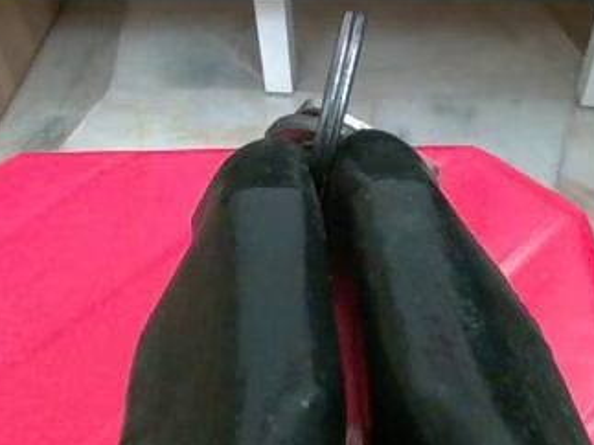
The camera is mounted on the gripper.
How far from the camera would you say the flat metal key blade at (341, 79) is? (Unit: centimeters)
9.9cm
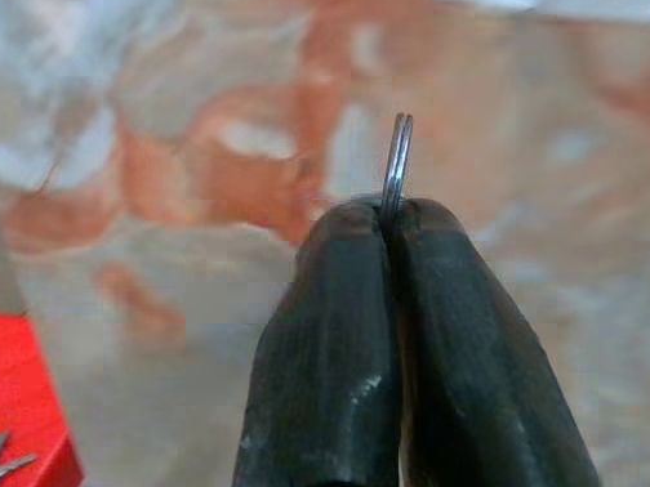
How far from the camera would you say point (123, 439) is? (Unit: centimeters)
22.4cm
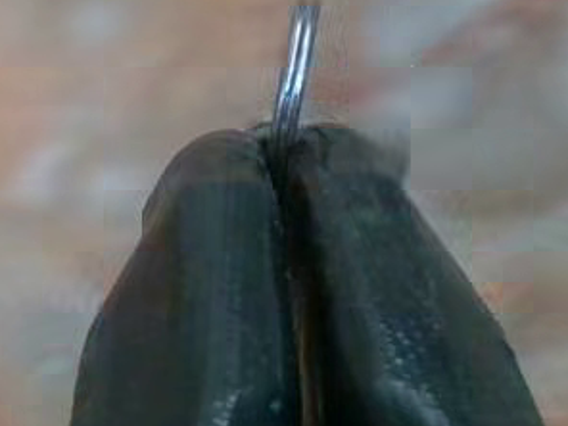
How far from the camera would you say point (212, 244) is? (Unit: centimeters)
6.6cm
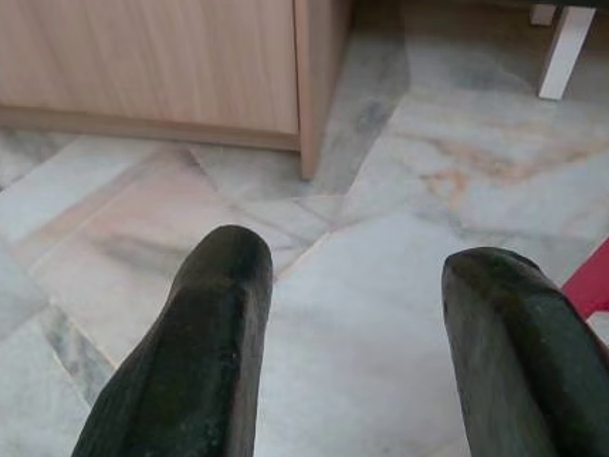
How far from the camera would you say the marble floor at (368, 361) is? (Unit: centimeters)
67.7cm
